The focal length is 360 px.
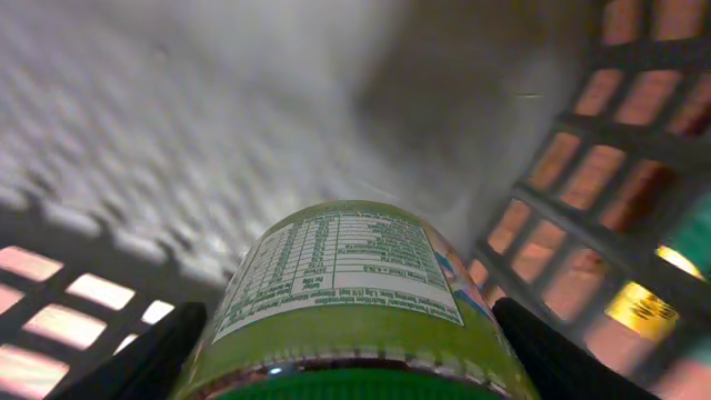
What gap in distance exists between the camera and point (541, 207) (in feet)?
0.51

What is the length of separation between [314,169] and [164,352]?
12.1 cm

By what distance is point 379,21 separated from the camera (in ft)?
0.52

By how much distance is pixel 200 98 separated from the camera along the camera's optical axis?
0.558 feet

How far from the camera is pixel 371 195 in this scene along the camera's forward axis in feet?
0.61

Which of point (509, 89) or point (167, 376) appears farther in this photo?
point (509, 89)

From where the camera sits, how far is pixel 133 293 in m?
0.18

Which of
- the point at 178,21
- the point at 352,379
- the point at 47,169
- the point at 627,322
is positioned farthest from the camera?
the point at 47,169

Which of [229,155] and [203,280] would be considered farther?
[203,280]

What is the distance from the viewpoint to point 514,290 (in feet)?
0.49

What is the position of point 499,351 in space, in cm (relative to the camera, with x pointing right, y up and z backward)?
(2.7, -2.8, -6.7)

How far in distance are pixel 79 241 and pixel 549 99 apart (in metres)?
0.25

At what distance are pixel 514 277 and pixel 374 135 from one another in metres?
0.09

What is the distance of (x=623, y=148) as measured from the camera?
0.429ft

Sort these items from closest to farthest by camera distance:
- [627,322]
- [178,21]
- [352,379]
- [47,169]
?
[352,379] → [627,322] → [178,21] → [47,169]

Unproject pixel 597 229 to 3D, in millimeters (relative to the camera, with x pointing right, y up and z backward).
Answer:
(88, -11, -128)

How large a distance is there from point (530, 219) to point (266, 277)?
12.7cm

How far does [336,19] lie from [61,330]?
0.593ft

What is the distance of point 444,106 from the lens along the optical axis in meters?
0.17

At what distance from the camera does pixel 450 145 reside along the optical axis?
17.7cm

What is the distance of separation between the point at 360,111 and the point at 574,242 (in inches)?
4.16

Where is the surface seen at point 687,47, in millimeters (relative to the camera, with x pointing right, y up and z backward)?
(111, 50, -118)

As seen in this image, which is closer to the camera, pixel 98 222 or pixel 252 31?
pixel 252 31
